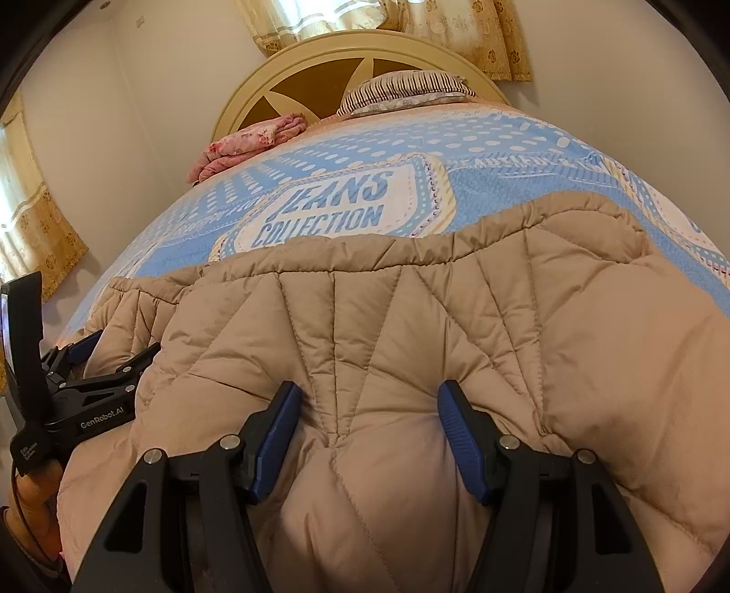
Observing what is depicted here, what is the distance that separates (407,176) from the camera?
348 mm

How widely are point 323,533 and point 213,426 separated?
57 mm

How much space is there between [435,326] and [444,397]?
0.110 feet

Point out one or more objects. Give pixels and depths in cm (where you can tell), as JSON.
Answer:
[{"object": "tan quilted coat", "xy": [410, 319], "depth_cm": 12.4}, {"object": "headboard", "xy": [356, 54]}]

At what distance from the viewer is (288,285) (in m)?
0.140

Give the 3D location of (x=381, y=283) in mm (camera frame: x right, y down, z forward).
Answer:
(6, -15, 136)

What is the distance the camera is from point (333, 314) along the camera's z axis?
13.1 cm

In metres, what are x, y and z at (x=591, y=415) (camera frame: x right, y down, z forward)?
(0.079, 0.036, 0.072)

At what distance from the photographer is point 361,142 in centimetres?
58.3

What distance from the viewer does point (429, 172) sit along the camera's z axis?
1.116 ft

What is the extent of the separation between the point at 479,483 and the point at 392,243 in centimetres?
11.9

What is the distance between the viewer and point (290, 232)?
1.062 ft

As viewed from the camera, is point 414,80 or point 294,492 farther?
point 414,80

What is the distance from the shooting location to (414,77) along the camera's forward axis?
91.9 cm

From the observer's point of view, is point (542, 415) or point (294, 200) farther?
point (294, 200)

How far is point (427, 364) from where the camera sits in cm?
11.5

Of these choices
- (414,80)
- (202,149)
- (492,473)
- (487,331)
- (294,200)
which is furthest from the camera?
(202,149)

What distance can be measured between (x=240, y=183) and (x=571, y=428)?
0.821 meters
